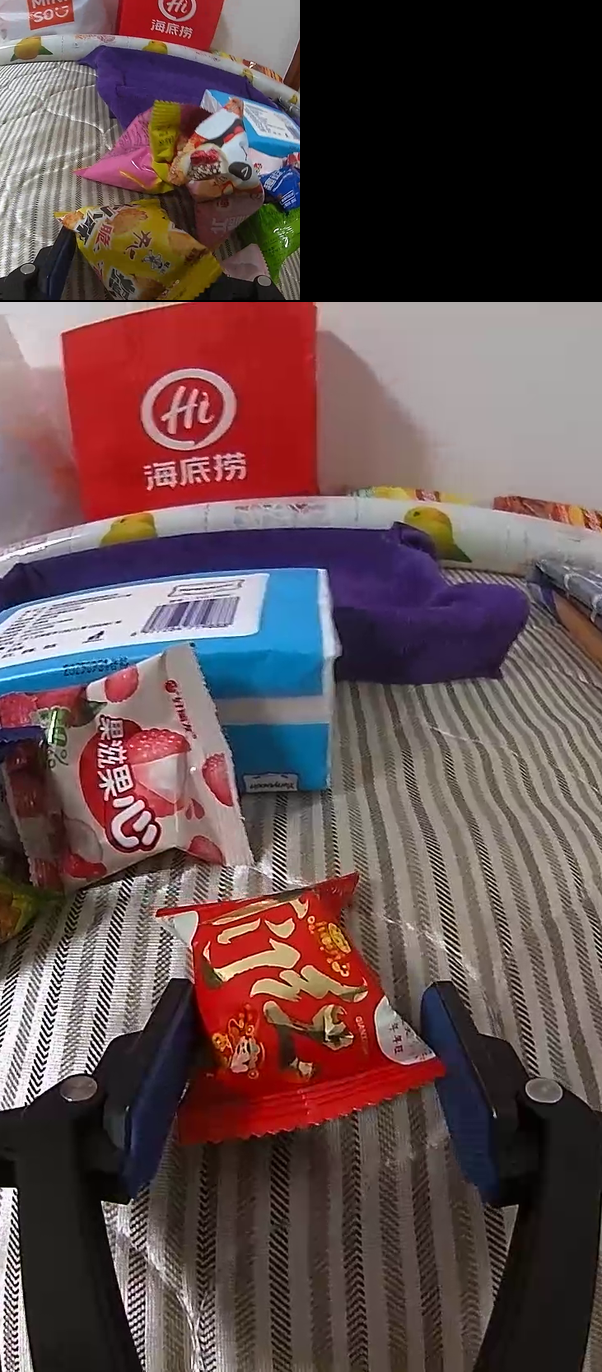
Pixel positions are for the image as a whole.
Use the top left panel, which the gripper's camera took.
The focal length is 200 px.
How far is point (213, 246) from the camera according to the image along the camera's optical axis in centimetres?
13.0

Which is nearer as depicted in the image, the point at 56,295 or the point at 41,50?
the point at 56,295

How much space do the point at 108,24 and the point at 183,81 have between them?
21.2cm

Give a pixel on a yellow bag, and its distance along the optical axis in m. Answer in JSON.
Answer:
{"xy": [136, 259], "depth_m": 0.077}

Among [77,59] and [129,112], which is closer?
[129,112]

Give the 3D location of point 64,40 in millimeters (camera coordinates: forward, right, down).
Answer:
(320, -148, -215)

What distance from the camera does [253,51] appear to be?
59.4 cm

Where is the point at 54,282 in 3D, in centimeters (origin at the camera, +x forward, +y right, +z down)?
(6.2, -3.7, 5.2)

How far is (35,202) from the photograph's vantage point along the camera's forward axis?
133mm

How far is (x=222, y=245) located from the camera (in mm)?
144

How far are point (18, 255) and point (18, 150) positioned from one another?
0.351 feet

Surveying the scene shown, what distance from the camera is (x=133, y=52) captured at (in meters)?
0.365

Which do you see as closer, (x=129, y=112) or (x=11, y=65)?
(x=129, y=112)

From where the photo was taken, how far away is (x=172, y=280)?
0.070 meters

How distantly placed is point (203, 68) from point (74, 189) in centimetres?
38.4

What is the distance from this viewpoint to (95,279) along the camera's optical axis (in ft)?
0.345

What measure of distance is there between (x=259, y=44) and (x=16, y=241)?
0.810m

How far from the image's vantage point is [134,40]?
0.362 meters
